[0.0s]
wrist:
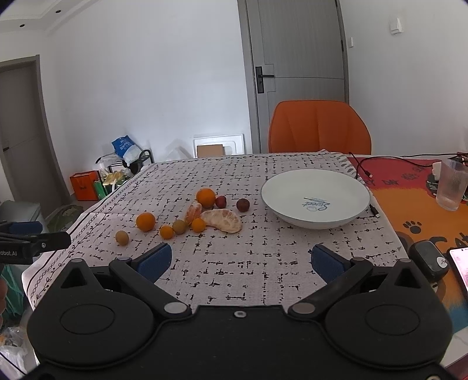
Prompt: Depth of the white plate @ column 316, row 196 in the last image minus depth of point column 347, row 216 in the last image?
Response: by 85 mm

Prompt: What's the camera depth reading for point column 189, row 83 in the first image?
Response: The depth is 1733 mm.

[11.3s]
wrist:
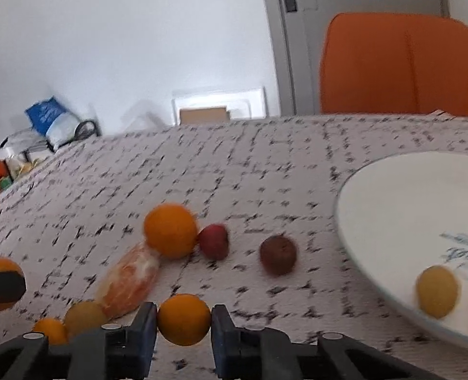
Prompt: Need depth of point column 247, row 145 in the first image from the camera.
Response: Its depth is about 1948 mm.

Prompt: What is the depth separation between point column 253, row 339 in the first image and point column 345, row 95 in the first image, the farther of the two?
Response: Point column 345, row 95 in the first image is 1576 mm farther back.

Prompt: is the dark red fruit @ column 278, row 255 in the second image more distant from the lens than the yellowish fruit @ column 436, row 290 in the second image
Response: yep

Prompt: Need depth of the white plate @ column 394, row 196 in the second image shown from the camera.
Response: I'd say 256 mm.

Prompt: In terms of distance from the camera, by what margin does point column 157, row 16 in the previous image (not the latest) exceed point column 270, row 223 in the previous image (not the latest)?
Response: Point column 157, row 16 in the previous image (not the latest) is 1037 mm farther back.

